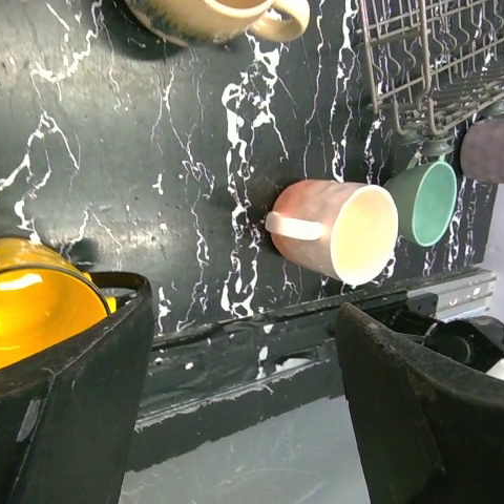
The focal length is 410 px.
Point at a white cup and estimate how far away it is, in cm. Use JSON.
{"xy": [335, 228], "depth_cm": 32.8}
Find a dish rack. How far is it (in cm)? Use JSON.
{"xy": [447, 60], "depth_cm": 50.7}
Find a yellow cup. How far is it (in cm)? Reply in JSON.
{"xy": [8, 299], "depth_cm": 27.1}
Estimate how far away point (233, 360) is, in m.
0.420
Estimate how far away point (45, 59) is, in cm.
26.1
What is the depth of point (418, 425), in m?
0.073
